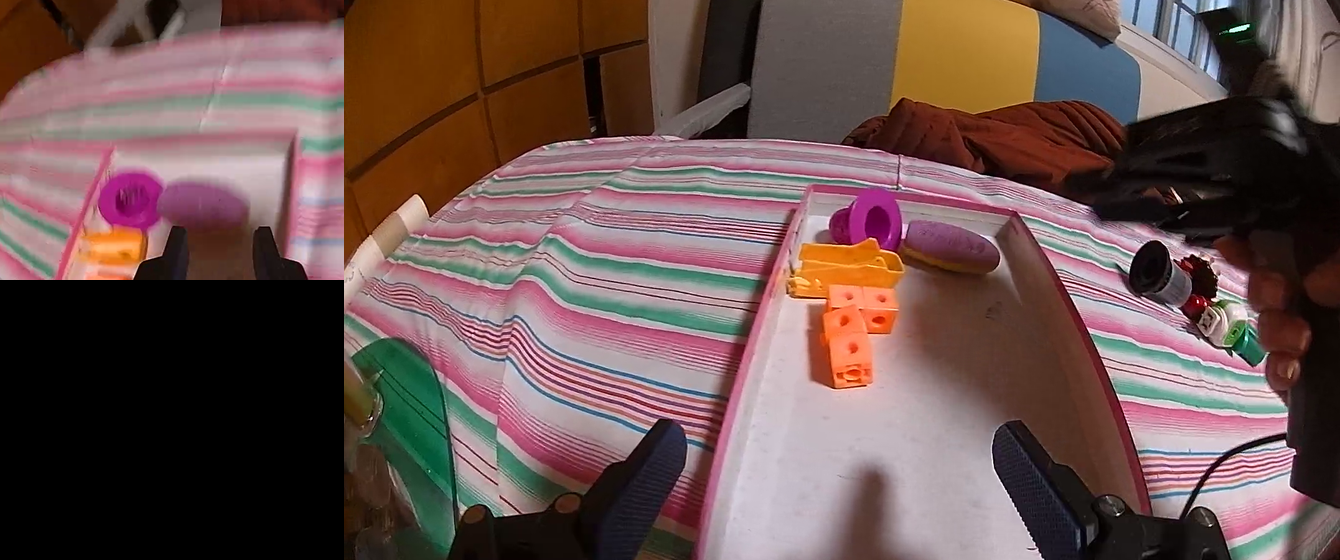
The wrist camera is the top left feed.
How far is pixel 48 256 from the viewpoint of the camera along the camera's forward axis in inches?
12.22

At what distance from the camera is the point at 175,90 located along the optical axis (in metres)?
0.37

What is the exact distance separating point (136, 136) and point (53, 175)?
0.15m

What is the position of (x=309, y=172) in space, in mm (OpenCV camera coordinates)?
(107, 25, 219)

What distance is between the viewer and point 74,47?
1.20m

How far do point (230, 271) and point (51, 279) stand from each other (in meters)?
0.20

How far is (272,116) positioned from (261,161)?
53mm

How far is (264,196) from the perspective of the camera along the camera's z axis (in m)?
0.22

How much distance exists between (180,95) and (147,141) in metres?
0.09

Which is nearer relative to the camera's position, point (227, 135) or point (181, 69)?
point (227, 135)

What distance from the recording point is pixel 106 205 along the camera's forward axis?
0.797ft

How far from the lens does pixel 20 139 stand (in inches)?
21.79

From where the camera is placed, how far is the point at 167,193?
244 mm

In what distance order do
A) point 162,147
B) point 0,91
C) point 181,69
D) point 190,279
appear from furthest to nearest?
point 0,91 → point 181,69 → point 162,147 → point 190,279

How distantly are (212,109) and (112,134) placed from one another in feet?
0.46

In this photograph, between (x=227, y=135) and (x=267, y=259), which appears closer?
(x=267, y=259)

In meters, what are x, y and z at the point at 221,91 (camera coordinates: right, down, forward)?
(0.052, -0.052, 0.320)

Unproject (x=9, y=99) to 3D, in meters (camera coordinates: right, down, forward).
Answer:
(-0.475, -0.121, 0.783)

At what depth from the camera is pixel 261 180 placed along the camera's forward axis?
0.743 ft

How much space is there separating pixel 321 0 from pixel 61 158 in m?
0.41

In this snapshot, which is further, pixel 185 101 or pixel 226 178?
pixel 185 101

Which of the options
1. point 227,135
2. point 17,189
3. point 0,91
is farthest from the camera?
point 0,91

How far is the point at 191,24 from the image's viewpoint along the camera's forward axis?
0.93 m
